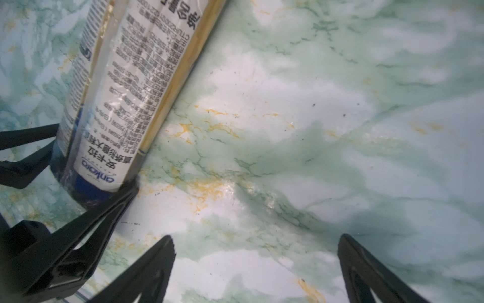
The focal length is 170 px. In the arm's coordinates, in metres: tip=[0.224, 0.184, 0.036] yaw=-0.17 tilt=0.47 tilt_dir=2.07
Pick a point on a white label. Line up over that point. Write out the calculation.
White label: pixel (158, 24)
Going straight down, the gripper lands at: (262, 218)
Gap right in the picture ≈ -0.057 m
Gap up in the picture ≈ 0.117 m
Picture right, in the arm's axes = (cos(yaw), sin(yaw)) = (cos(-0.17), sin(-0.17)) = (0.986, -0.169)
Picture up, in the arm's axes = (-sin(yaw), cos(yaw)) = (0.169, 0.986)
Move = gap right * picture right + gap up * picture up = -0.057 * (0.986, -0.169) + 0.117 * (0.169, 0.986) = (-0.036, 0.125) m
Goal = tip + move = (0.224, 0.184) + (-0.036, 0.125) = (0.188, 0.309) m
Distance to move = sqrt((-0.036)^2 + 0.125^2) = 0.130 m
Lined up to begin with (within 0.02 m)? 0.130 >= 0.02, so no
